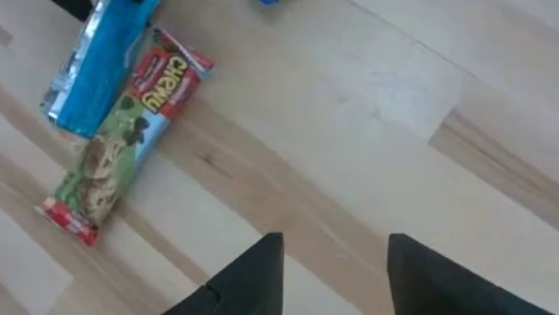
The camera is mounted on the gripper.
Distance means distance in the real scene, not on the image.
The distance of the spot at pixel (495, 185) from the spot at pixel (423, 297) is about 15 cm.
The distance between the lens and the spot at pixel (495, 185) is 21 cm.
The Euclidean distance from the spot at pixel (240, 126) to the spot at pixel (540, 169) measures 16 cm.
